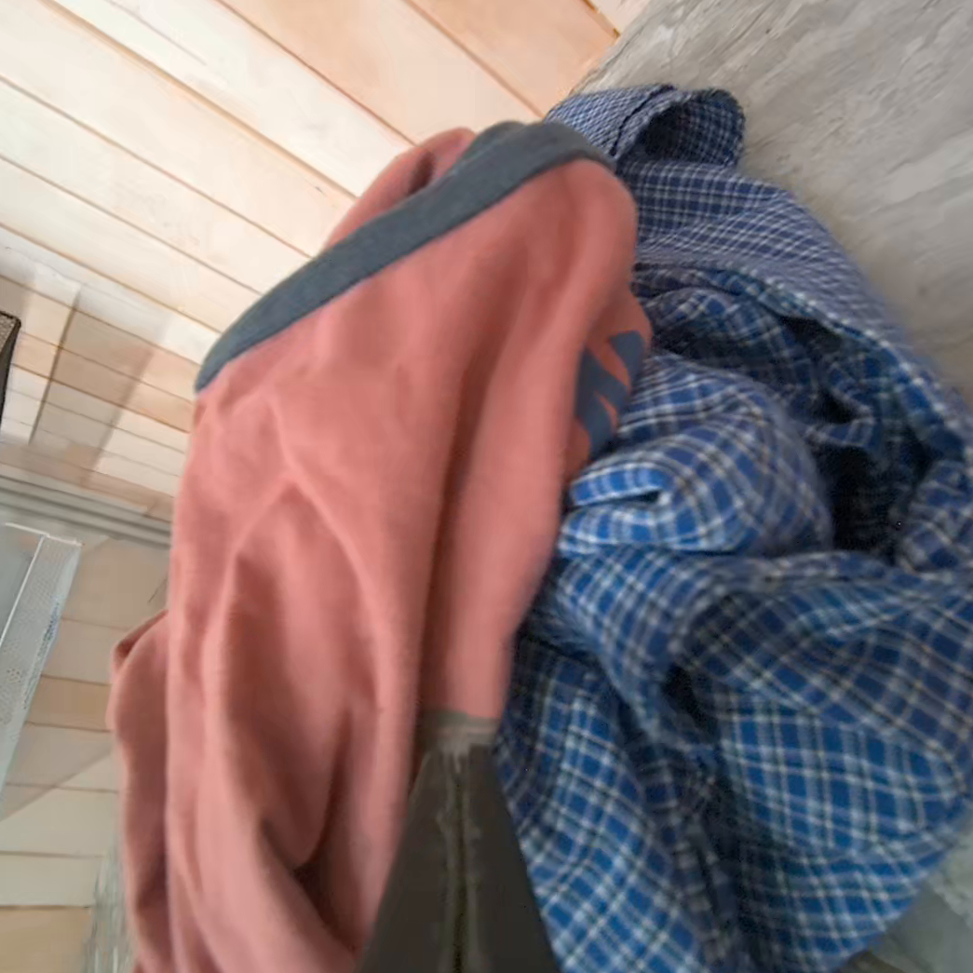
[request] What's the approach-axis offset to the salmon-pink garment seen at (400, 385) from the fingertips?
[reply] I'd say 5cm.
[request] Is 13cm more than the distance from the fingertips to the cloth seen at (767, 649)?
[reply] Yes
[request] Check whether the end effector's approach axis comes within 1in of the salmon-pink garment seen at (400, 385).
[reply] No
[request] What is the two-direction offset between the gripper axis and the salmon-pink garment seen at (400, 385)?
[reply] You'd move 1cm left and 4cm up.
